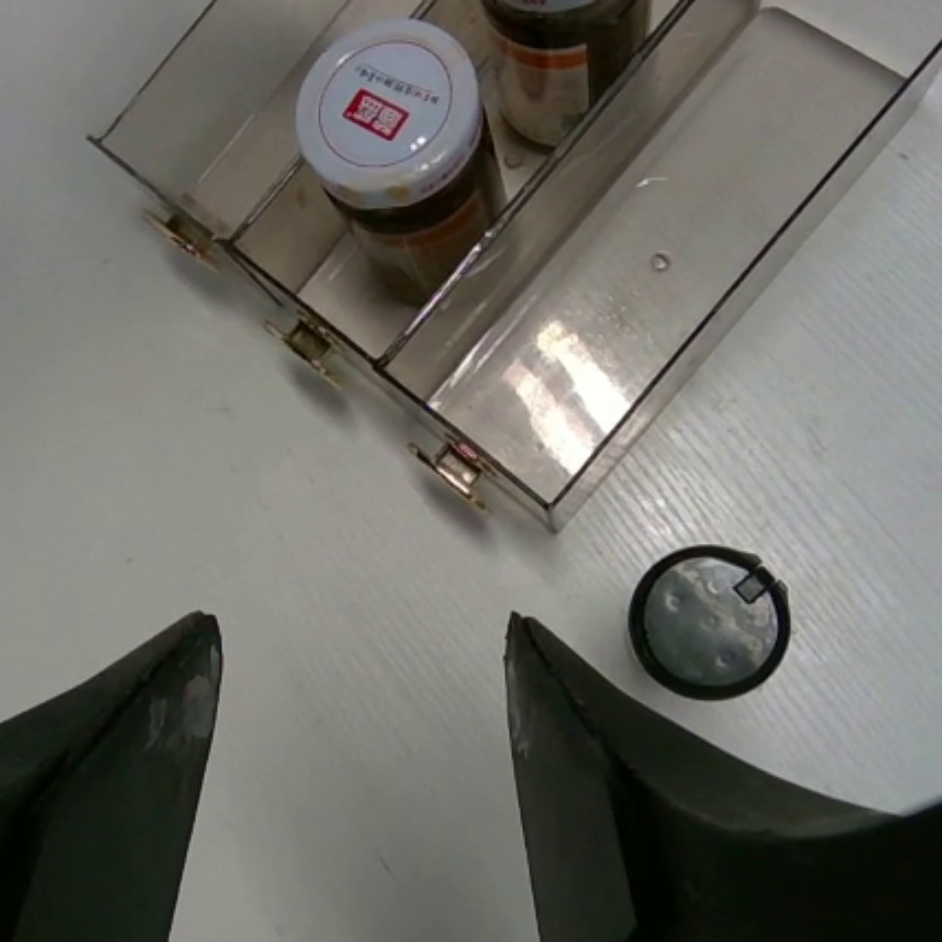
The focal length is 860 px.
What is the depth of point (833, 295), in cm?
32.9
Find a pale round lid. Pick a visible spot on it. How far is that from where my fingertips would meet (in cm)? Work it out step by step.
Where the fingertips would meet: at (361, 636), depth ≈ 14.9 cm
Pale round lid: at (389, 119), depth ≈ 27.3 cm
Ahead = object depth - fingertip depth = 27.3 - 14.9 = 12.4 cm
Right of the fingertips ≈ 0.4 cm
Down from the fingertips ≈ -15.1 cm
Distance = sqrt(ahead^2 + right^2 + down^2) = sqrt(12.4^2 + 0.4^2 + (-15.1)^2) = 19.5 cm
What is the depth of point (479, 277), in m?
0.320
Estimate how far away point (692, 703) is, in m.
0.322
